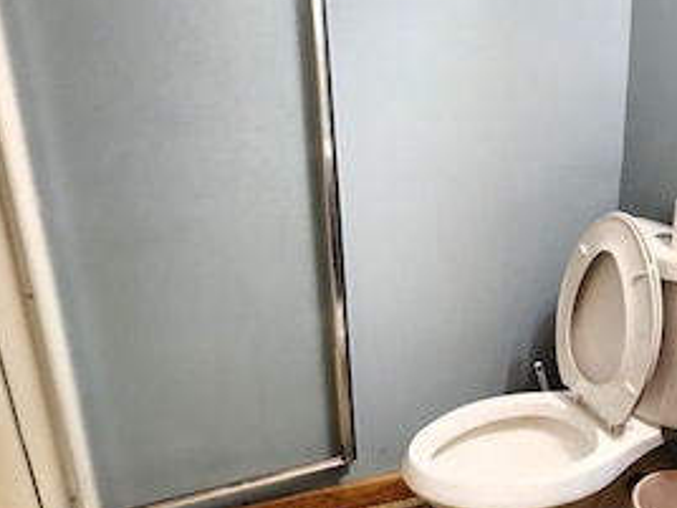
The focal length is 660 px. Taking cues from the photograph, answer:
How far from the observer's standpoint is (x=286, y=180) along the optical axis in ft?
5.17

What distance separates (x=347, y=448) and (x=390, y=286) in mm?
431

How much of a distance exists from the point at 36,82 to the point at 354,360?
35.4 inches

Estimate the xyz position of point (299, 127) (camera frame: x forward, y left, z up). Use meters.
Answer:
(1.55, 0.07, 0.28)

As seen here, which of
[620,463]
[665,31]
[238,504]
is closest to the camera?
[620,463]

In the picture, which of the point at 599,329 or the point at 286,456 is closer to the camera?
the point at 599,329

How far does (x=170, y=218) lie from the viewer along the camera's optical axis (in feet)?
5.08

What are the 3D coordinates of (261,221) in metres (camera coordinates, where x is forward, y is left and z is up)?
(1.59, 0.15, 0.07)

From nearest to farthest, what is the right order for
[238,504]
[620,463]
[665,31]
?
1. [620,463]
2. [665,31]
3. [238,504]

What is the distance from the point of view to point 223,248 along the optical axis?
1588 millimetres

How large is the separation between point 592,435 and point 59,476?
1.18m

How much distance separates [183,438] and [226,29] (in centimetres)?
93

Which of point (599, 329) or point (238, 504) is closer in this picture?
point (599, 329)

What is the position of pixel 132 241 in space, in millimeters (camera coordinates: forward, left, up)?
(1544, 413, 22)

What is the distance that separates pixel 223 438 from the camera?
1.69 metres

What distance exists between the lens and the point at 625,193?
1707 millimetres

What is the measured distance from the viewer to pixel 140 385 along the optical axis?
1631 mm

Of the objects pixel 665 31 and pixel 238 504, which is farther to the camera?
pixel 238 504

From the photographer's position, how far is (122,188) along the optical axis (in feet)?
4.96

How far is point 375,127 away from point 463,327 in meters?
0.58

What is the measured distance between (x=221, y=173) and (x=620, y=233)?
869mm

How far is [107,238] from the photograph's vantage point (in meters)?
1.53

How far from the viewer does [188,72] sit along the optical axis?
1479mm
